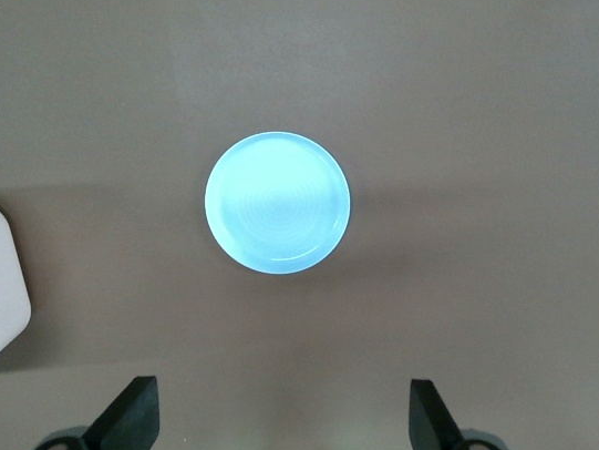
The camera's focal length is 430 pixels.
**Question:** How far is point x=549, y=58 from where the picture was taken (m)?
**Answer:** approximately 0.518 meters

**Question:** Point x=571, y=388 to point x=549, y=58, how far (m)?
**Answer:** approximately 0.483 meters

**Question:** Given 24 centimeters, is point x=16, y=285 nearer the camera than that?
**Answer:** no

